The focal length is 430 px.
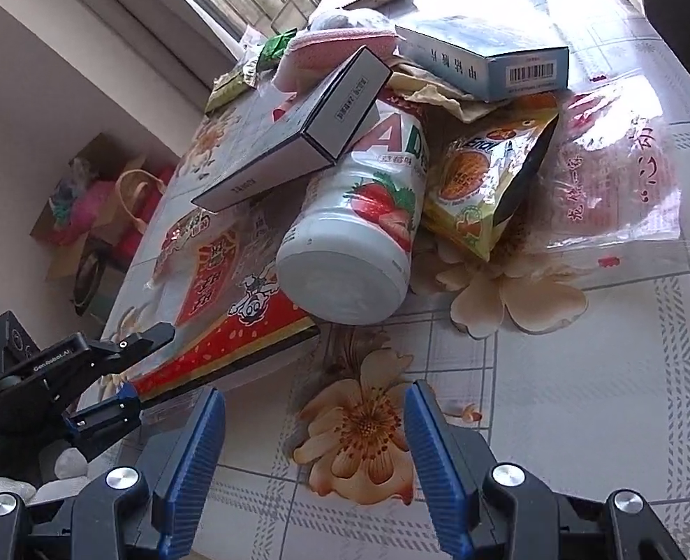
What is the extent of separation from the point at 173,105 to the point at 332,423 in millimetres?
1333

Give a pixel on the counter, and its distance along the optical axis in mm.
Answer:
(630,388), 144 mm

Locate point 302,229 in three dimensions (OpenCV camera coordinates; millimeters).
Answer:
(-20, -24, 199)

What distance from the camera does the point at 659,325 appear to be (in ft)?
0.48

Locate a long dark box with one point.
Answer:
[295, 137]

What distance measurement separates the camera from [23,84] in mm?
1008

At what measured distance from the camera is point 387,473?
188 mm

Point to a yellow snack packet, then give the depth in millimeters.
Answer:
(491, 186), 210 millimeters

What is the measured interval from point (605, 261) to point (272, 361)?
203 millimetres

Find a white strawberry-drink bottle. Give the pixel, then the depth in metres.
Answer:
(358, 234), 0.192 metres

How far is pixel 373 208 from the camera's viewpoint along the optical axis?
0.664 ft

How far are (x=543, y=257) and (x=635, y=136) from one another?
0.10 meters

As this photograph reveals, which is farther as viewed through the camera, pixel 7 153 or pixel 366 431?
pixel 7 153

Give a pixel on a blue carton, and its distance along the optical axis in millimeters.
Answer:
(484, 53), 227 millimeters

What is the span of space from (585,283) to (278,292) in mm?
170

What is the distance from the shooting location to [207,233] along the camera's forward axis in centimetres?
37.3

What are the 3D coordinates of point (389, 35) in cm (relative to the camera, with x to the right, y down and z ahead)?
(3.7, -19.1, 29.5)

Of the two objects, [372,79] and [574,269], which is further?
[372,79]

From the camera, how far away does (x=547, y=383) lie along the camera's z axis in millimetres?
168

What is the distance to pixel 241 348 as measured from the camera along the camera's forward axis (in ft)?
0.88

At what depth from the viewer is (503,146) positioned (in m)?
0.22
